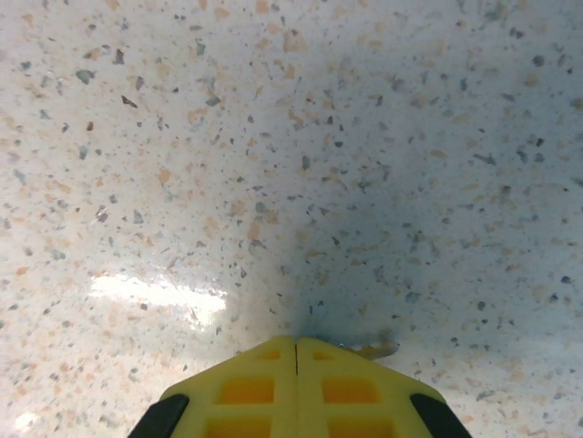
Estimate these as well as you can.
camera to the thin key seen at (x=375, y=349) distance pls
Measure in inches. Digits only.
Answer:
3.8
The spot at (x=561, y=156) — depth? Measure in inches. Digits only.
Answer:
3.2
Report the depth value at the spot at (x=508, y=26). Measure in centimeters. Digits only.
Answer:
7.5
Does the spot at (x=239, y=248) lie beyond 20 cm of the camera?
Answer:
No.
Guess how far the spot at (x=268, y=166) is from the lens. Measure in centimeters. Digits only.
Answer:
8.7
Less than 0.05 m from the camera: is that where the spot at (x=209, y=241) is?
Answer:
No.
